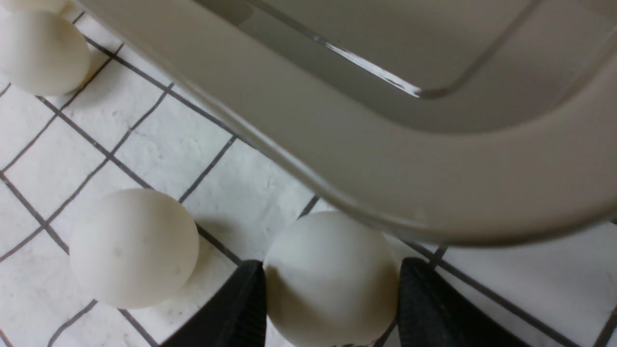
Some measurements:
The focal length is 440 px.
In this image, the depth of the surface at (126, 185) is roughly 0.19 meters.
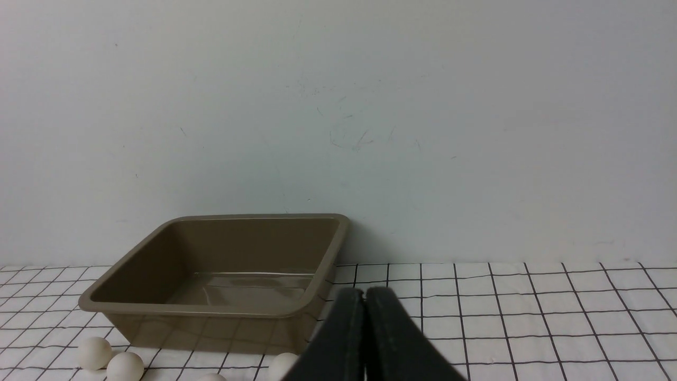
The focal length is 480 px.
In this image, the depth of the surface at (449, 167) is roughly 0.65 meters.
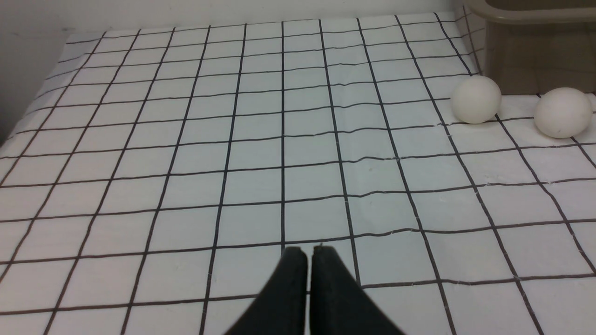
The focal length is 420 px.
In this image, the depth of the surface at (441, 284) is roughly 0.26 meters.
